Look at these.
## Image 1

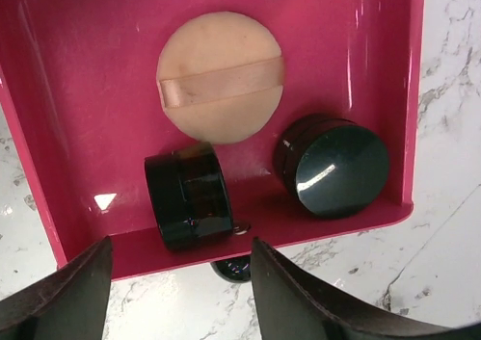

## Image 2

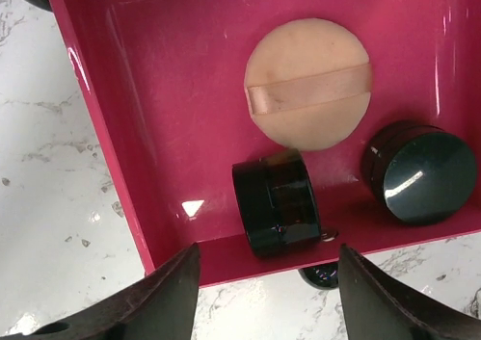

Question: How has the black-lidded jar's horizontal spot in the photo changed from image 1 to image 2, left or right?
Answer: Right

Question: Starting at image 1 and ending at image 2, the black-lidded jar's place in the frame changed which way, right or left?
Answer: Right

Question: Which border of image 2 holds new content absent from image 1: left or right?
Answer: Left

